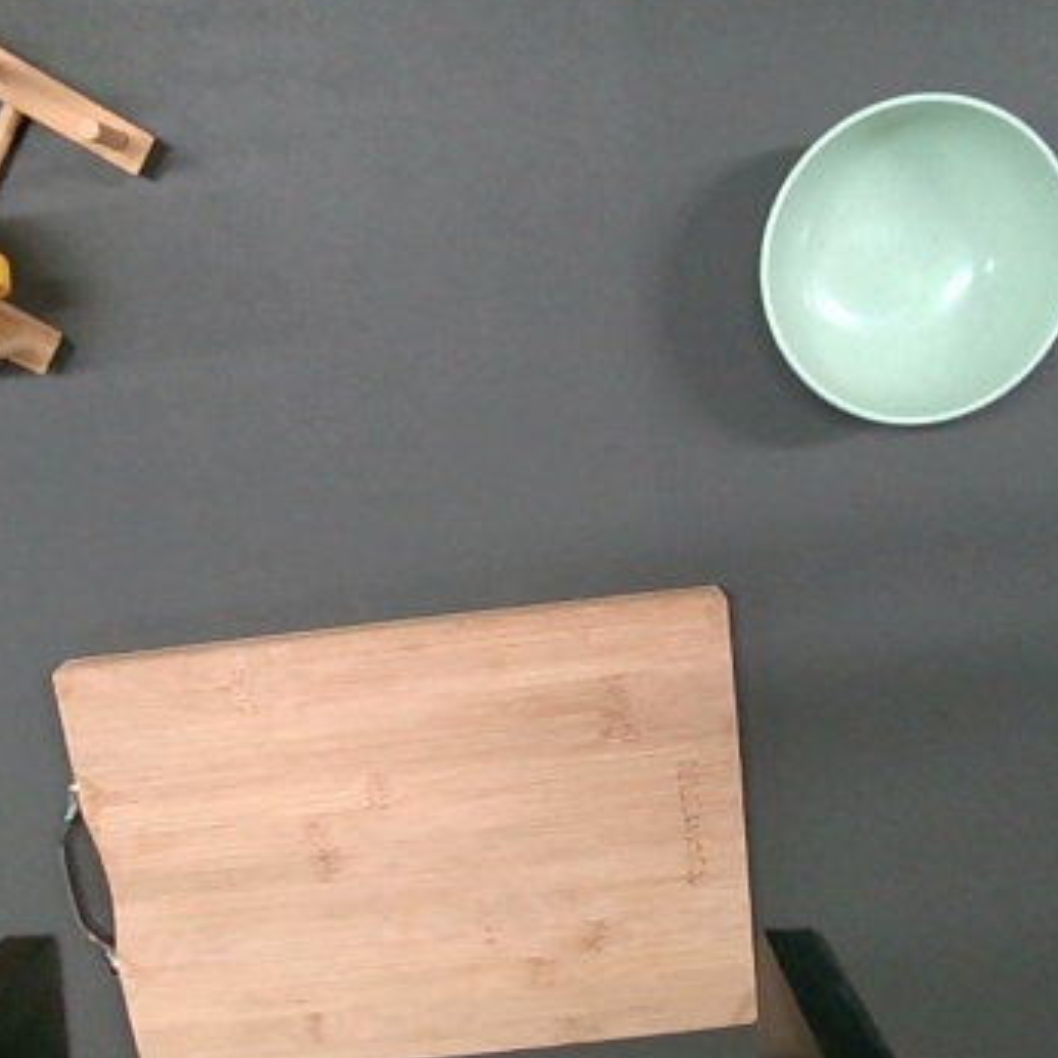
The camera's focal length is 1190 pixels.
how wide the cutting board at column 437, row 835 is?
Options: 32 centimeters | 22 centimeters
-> 32 centimeters
